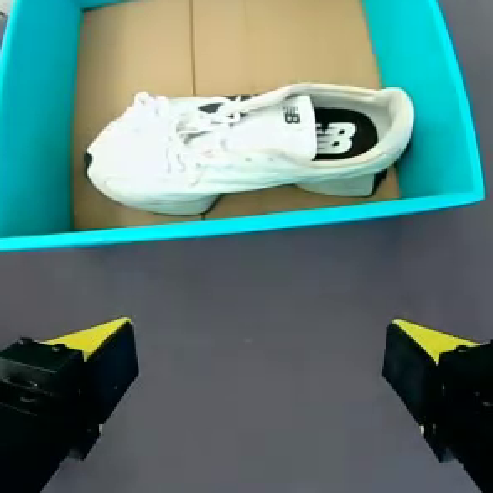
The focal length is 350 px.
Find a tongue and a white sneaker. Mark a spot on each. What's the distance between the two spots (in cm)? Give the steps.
Tongue: pixel (284, 128), depth ~ 25.8 cm
White sneaker: pixel (168, 155), depth ~ 27.1 cm
Gap in the image plane ~ 9.2 cm
Depth gap = 27.1 - 25.8 = 1.3 cm
Distance = sqrt(gap in the image plane**2 + depth gap**2) = sqrt(9.2**2 + 1.3**2) = 9.3 cm
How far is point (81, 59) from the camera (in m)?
0.36
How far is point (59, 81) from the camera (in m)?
0.32
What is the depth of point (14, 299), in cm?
33.2
